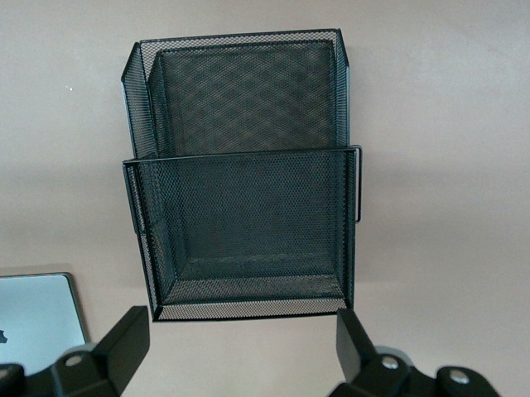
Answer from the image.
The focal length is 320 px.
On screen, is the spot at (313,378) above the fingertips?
No.
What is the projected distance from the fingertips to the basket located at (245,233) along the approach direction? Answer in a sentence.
The forward distance from the fingertips along the gripper's axis to the basket located at (245,233) is 0.350 m.
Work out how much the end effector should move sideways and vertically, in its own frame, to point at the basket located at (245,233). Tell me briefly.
Shift 0.020 m to the left and 0.035 m down.
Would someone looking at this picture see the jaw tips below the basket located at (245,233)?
Yes.
